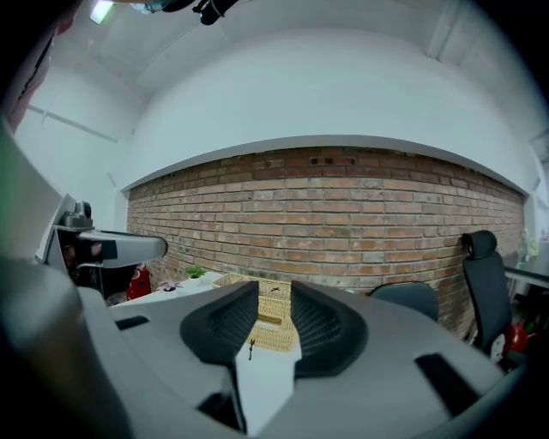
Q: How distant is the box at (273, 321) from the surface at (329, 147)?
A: 752 millimetres
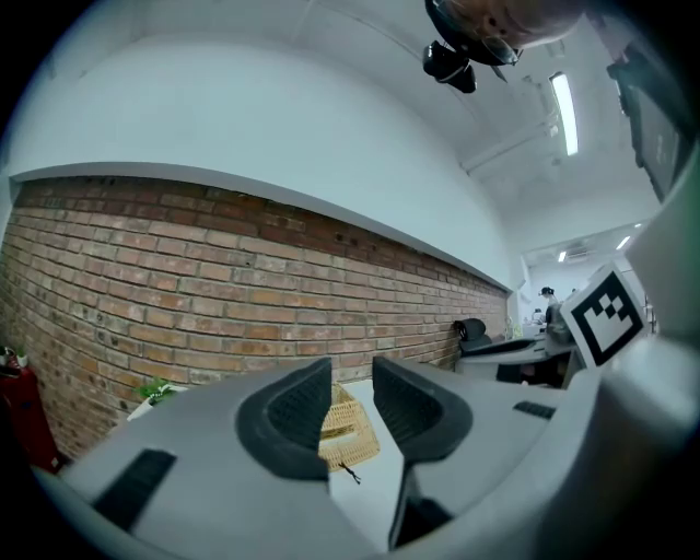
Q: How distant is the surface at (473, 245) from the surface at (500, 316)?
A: 1579 millimetres
